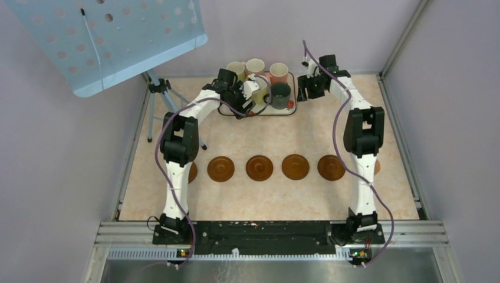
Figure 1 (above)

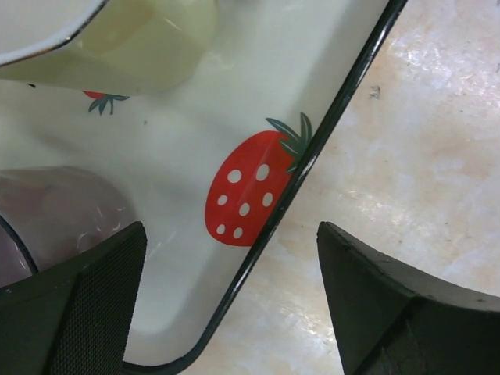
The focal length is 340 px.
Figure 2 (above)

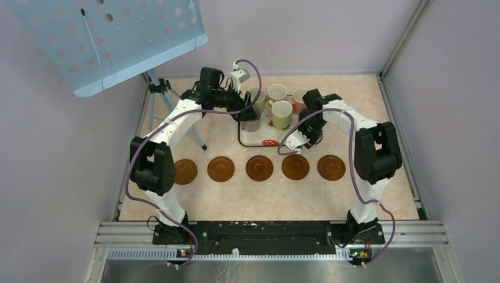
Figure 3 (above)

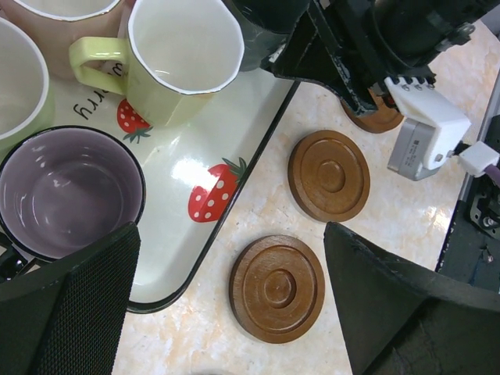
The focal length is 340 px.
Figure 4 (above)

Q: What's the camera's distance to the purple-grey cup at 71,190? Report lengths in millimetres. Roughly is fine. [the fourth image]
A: roughly 280 millimetres
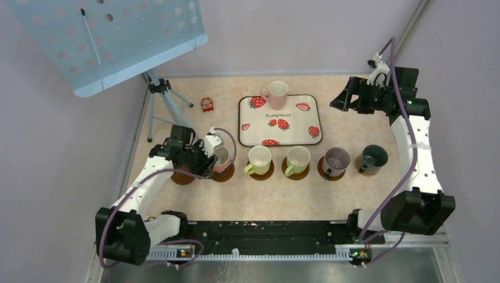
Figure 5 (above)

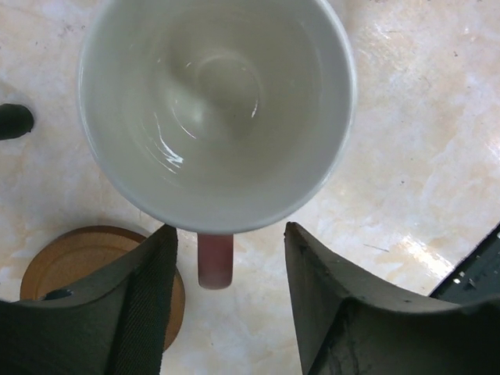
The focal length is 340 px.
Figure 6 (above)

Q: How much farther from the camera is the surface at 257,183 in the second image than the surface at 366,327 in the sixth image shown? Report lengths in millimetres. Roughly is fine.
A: 119 millimetres
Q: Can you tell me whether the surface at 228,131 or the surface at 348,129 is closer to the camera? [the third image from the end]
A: the surface at 228,131
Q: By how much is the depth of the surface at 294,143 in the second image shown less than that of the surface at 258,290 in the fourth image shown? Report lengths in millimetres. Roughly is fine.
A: 165 millimetres
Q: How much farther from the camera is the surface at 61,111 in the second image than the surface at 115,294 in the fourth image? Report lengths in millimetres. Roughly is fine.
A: 74 millimetres
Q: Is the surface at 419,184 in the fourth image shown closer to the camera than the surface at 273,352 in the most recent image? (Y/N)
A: N
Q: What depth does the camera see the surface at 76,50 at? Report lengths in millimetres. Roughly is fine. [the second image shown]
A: roughly 76 millimetres
